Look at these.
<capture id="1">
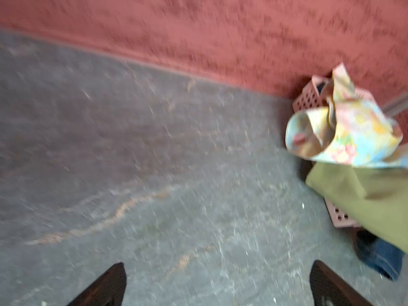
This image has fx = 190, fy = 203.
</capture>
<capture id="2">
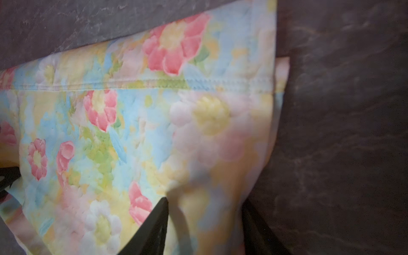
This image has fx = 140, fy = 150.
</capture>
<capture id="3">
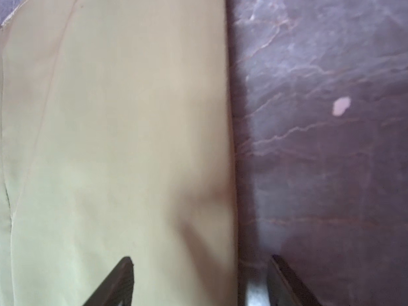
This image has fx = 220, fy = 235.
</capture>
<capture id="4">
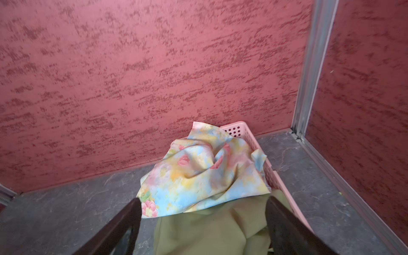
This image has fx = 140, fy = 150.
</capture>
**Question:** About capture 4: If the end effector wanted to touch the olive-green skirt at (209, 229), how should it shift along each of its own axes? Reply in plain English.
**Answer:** Measured from the fingertips in the gripper frame, the olive-green skirt at (209, 229) lies 1.6 cm right, 16.6 cm down and 7.6 cm forward.

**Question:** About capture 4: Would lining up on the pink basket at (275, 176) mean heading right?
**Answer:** yes

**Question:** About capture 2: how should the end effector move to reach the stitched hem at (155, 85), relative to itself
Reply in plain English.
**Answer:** Along the gripper's own axes, the stitched hem at (155, 85) is offset from the fingertips by 2.9 cm left, 6.6 cm up and 3.3 cm forward.

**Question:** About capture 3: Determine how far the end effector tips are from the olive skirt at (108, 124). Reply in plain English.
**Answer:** The gap from the gripper tips to the olive skirt at (108, 124) is around 8.9 cm.

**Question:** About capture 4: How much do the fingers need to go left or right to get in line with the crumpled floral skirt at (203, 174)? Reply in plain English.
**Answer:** The lateral shift required before the jaws line up with the crumpled floral skirt at (203, 174) is 0.6 cm right.

